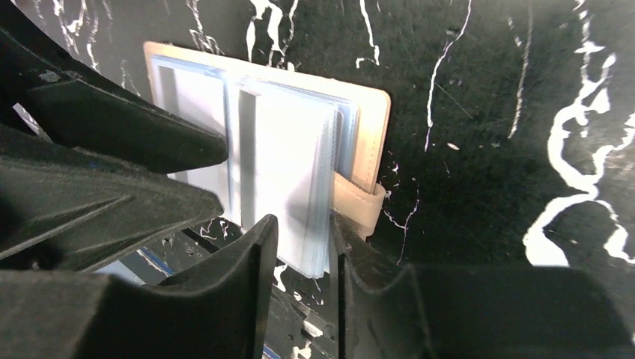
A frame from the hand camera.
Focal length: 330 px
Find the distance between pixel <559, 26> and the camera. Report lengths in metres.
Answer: 0.09m, roughly.
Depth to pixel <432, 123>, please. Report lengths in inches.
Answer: 5in or so.
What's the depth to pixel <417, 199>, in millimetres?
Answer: Depth: 140mm.
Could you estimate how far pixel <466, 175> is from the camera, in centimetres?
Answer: 12cm from the camera.
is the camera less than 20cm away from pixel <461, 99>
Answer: Yes
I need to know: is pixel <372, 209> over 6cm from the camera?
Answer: Yes
